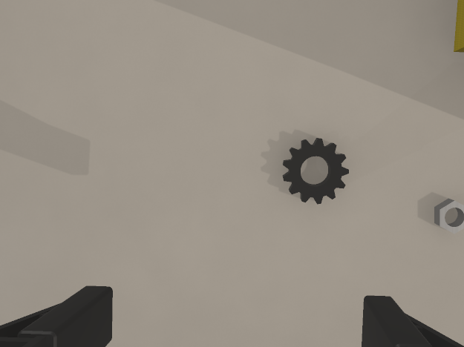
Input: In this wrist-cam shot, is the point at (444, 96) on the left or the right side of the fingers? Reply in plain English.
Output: Relative to my fingers, the point at (444, 96) is on my right.
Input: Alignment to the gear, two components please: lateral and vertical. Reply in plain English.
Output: The gripper is lined up with the gear once it moves 4 cm to the right and 4 cm up.
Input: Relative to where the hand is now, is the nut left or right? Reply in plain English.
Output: Relative to my fingers, the nut is on my right.
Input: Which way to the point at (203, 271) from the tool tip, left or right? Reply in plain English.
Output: To grasp the point at (203, 271), the jaws have to slide left.
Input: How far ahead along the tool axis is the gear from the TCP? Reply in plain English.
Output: Projected onto the approach axis, the distance from the fingertips to the gear comes to 9 cm.
